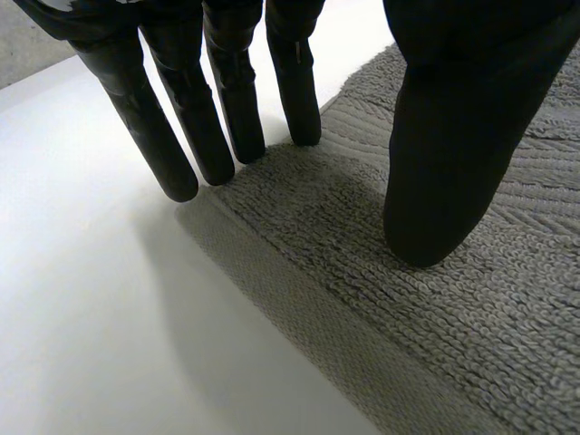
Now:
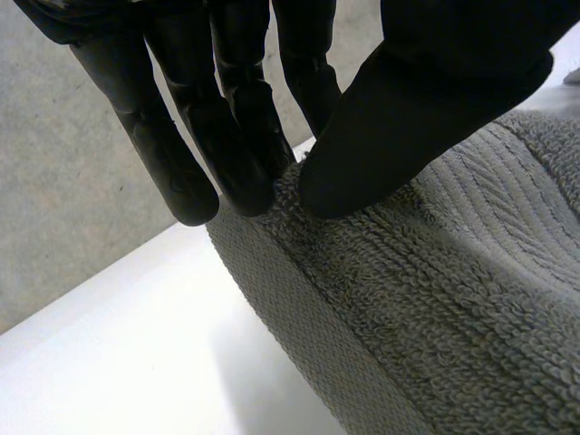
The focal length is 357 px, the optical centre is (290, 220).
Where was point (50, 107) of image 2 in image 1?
out of view
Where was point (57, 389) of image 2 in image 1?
out of view
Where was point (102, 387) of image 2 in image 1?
out of view
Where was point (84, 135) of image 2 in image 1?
out of view
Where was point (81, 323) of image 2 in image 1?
out of view
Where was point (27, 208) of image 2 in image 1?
out of view
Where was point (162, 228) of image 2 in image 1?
[33, 71]
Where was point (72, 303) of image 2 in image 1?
out of view
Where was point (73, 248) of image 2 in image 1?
out of view
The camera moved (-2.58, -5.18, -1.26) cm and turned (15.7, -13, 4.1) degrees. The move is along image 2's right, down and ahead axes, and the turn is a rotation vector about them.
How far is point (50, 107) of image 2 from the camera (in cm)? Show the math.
Same point in image 1: out of view, so can't triangulate
Depth by eye ≈ 52.9 cm
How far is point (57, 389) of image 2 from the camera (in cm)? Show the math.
Same point in image 1: out of view, so can't triangulate
Depth by eye ≈ 33.2 cm
